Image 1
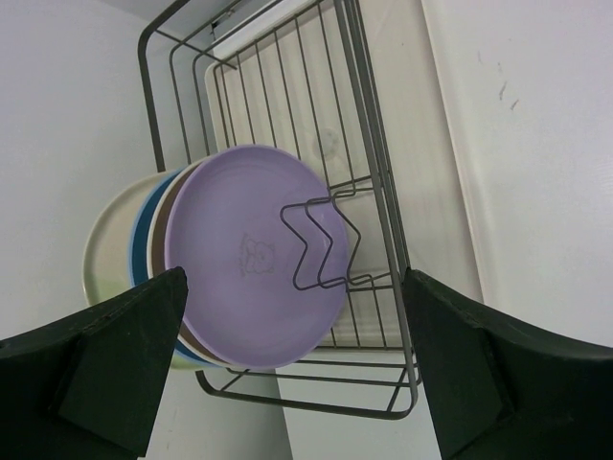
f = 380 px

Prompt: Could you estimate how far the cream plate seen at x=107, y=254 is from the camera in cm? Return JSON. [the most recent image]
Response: {"value_cm": 35.0}

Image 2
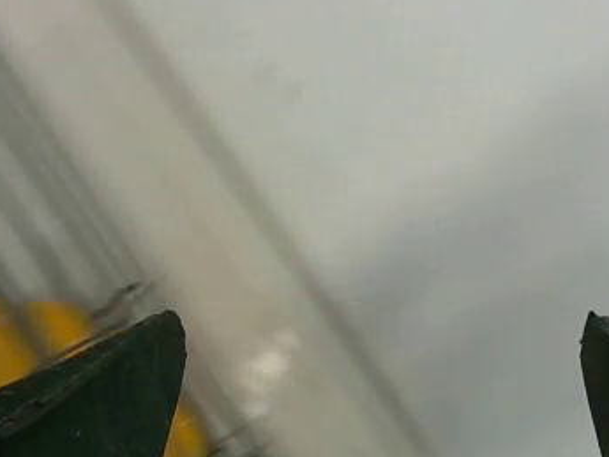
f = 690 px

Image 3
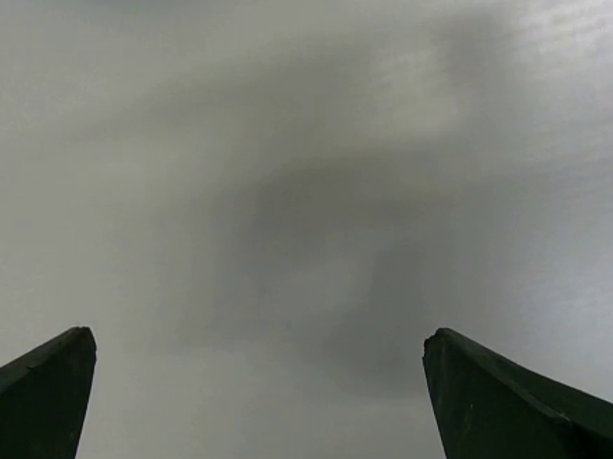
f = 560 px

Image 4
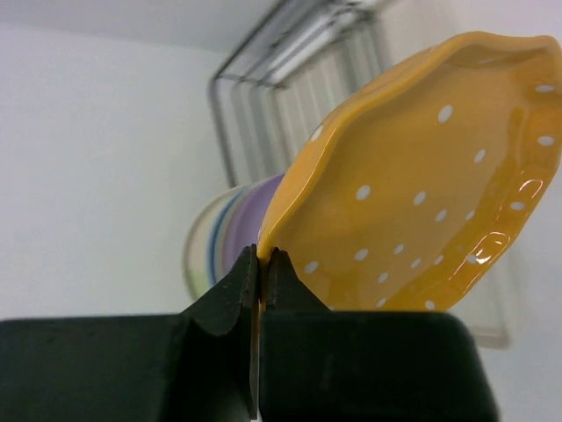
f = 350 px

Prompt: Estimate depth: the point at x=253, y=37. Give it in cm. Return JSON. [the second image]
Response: {"value_cm": 36.3}

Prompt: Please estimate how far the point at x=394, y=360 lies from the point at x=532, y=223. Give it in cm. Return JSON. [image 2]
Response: {"value_cm": 10.5}

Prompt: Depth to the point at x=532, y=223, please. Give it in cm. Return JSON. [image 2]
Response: {"value_cm": 31.2}

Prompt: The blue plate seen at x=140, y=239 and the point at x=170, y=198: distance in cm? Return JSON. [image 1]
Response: {"value_cm": 4.3}

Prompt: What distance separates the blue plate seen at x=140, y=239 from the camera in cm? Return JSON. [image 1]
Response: {"value_cm": 30.0}

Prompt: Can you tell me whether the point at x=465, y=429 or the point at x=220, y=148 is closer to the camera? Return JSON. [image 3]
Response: {"value": "point at x=465, y=429"}

